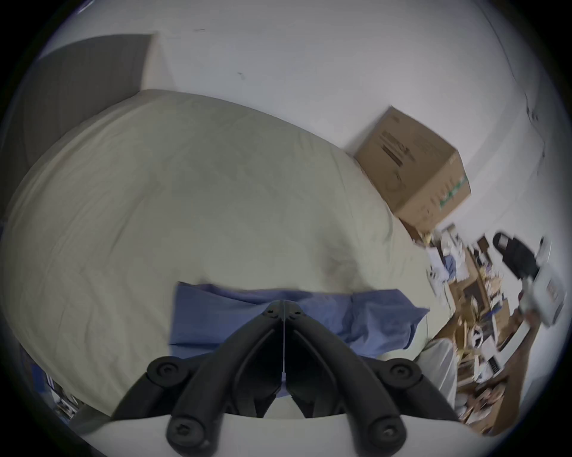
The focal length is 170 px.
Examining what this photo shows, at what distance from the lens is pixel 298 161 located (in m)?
0.56

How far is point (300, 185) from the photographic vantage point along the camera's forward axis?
46.1 cm

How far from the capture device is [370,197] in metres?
0.71

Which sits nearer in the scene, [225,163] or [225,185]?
[225,185]

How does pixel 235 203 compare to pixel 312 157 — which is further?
pixel 312 157

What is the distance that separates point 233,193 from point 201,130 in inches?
11.60

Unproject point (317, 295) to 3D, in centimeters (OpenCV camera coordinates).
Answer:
(5.3, 11.2, 26.7)

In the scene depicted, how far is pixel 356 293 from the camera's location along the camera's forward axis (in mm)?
312

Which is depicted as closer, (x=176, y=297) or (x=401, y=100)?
(x=176, y=297)

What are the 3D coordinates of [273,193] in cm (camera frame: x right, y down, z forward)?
(-3.0, -8.2, 38.1)

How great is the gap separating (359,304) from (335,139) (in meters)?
1.09

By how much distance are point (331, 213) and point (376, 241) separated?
186 mm

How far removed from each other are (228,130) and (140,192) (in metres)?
0.38

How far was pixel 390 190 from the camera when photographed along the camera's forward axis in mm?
816

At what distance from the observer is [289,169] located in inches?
19.27

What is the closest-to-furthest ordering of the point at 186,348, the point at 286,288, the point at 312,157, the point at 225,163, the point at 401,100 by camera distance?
the point at 186,348 < the point at 286,288 < the point at 225,163 < the point at 312,157 < the point at 401,100

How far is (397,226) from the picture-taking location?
27.18 inches

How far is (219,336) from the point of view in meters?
0.16

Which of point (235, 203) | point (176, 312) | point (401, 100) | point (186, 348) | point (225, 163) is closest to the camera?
point (186, 348)

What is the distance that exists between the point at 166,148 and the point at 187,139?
2.80 inches

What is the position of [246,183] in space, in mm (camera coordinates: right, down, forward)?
(-89, -102, 360)

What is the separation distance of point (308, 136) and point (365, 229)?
0.65m

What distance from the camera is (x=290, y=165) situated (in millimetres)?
510
